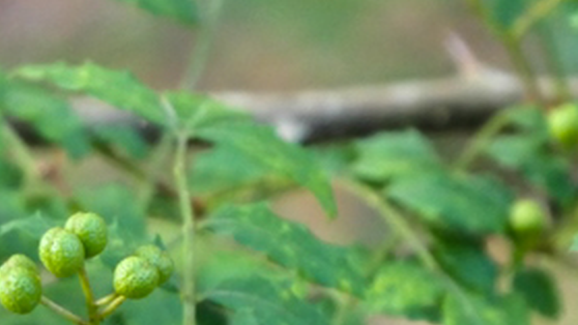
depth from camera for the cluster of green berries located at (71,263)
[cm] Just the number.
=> 25.8
